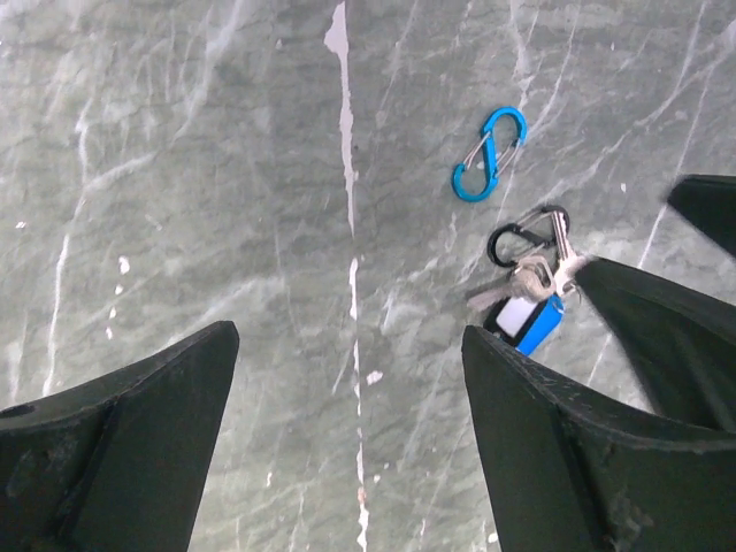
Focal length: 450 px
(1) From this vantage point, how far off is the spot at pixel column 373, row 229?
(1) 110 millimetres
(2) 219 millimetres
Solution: 2
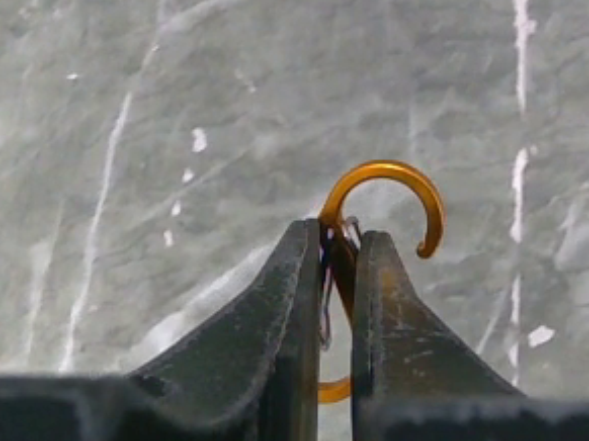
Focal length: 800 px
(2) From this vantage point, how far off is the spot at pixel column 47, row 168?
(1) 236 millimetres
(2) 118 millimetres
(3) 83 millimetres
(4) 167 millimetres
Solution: 1
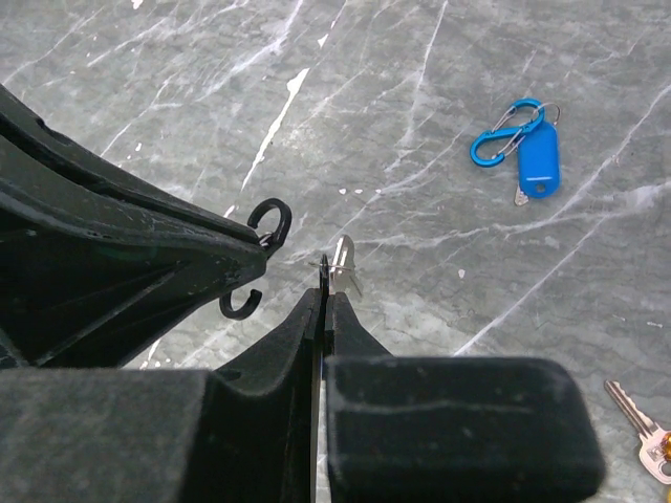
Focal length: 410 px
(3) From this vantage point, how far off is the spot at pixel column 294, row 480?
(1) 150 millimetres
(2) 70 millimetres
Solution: 2
